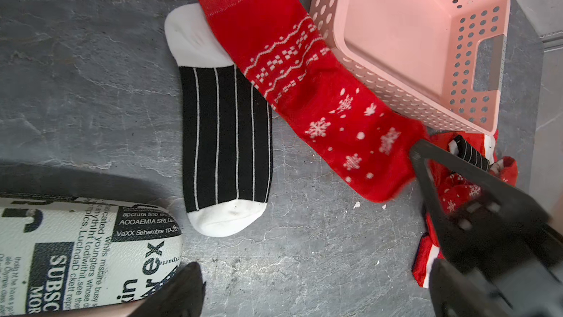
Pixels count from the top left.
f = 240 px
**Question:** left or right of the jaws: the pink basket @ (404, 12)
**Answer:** right

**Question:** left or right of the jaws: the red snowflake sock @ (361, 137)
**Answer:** right

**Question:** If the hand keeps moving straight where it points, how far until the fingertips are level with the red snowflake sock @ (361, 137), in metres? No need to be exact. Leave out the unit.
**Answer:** 0.12

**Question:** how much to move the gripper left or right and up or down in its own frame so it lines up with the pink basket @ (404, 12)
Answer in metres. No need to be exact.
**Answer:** right: 0.13, up: 0.08

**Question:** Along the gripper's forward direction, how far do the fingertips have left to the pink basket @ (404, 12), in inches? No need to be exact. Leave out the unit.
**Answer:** 13

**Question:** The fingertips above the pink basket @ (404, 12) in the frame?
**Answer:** no

